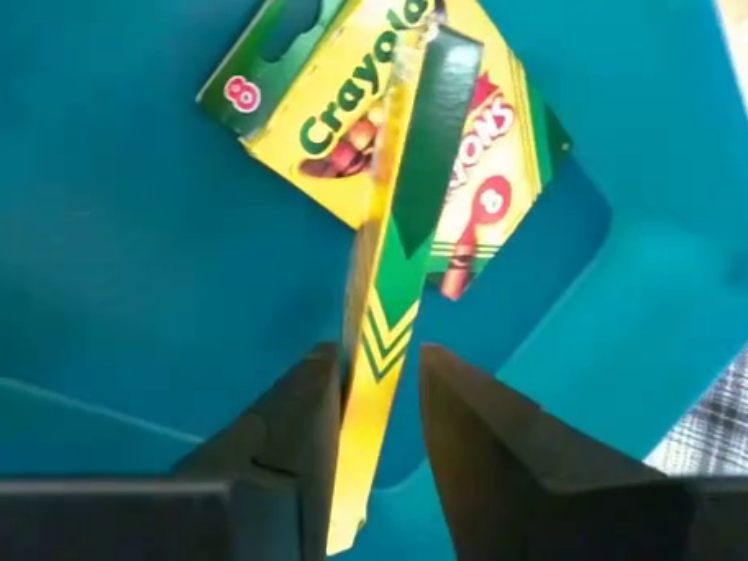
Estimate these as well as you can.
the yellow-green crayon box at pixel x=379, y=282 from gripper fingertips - 25 mm
